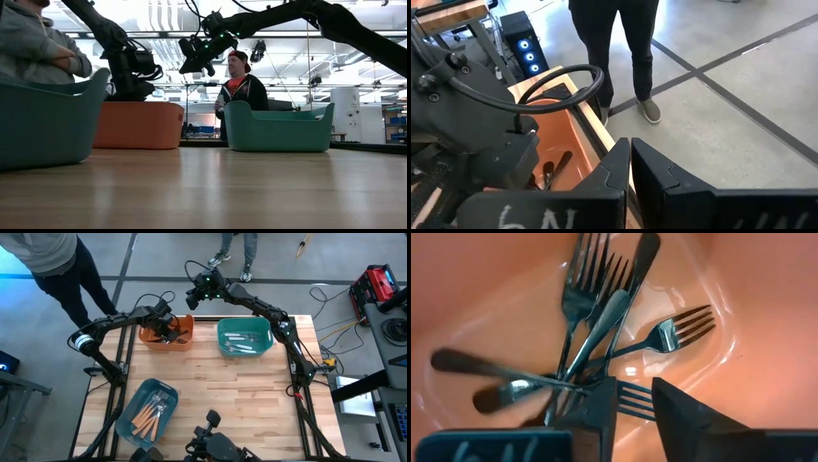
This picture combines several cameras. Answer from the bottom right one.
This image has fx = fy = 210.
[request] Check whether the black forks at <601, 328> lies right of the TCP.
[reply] no
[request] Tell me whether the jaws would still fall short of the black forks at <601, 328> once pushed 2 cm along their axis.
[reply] yes
